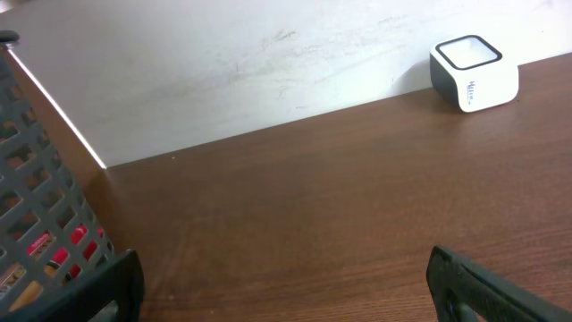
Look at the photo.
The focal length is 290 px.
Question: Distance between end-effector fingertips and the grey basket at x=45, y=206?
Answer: 10.9 in

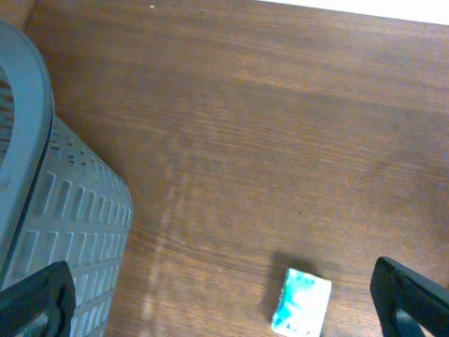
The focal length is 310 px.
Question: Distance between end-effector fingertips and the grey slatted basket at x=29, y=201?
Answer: 4.6 in

